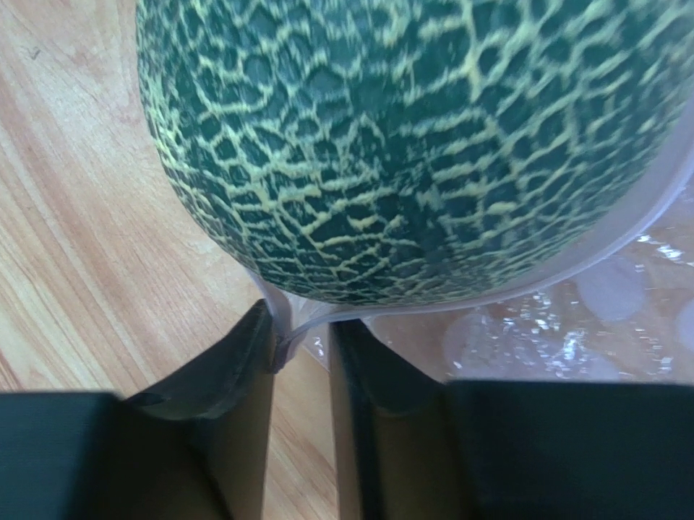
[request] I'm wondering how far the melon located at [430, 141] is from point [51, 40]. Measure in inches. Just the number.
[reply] 6.7
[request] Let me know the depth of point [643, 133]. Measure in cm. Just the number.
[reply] 7.4
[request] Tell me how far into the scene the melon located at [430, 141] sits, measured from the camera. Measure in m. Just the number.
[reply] 0.064
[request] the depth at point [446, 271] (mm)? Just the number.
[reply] 84
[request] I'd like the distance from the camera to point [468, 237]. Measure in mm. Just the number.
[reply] 76
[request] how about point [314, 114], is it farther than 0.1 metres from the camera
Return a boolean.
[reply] false
